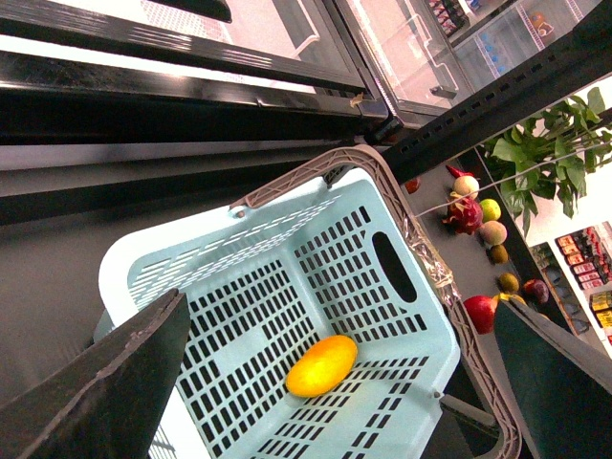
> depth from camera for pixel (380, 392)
The estimated depth of pixel (380, 392) from the camera is 46 cm.
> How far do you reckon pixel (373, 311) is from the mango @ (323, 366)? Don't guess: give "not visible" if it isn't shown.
distance from pixel (373, 311) to the mango @ (323, 366) is roughly 11 cm
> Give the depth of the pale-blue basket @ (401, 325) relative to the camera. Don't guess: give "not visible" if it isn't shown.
The distance from the camera to the pale-blue basket @ (401, 325) is 55 cm.
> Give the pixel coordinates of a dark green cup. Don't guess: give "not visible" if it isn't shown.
not visible
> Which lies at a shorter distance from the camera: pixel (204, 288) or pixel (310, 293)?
Measured from the camera, the closer of pixel (204, 288) and pixel (310, 293) is pixel (204, 288).
